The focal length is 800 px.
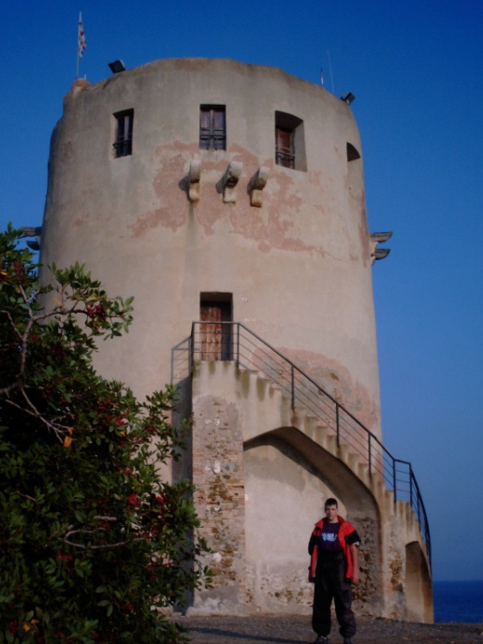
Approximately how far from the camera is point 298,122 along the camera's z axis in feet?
63.9

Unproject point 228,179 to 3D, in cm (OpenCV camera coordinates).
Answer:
(-28, -317, 1776)

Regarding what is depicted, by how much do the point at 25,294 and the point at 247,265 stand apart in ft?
34.2

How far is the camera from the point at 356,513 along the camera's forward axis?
54.8 feet

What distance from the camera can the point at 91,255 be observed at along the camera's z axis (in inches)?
713

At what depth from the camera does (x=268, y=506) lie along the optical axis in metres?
16.3

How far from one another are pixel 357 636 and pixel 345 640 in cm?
193

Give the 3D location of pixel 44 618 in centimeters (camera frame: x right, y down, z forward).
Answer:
(-144, 216, 585)

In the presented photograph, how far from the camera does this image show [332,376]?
17718mm

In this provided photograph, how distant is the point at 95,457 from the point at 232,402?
26.5ft

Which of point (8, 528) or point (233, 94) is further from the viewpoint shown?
point (233, 94)

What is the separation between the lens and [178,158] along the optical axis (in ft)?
59.7

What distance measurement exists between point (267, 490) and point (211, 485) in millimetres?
1996

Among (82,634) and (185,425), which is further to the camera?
(185,425)

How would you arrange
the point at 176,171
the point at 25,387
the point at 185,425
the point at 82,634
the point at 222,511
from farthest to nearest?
1. the point at 176,171
2. the point at 222,511
3. the point at 185,425
4. the point at 25,387
5. the point at 82,634

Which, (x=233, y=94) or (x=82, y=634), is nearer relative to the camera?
(x=82, y=634)

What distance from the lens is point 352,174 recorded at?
20998 millimetres

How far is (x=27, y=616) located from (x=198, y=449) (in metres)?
9.42

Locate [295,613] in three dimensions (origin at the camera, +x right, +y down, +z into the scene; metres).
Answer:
(1.05, 5.68, 15.59)

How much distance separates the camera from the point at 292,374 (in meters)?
16.4

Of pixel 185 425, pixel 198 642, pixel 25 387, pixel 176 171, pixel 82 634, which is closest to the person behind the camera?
pixel 82 634

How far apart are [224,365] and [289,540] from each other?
3.87 meters

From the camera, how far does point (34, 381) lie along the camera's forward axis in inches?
280
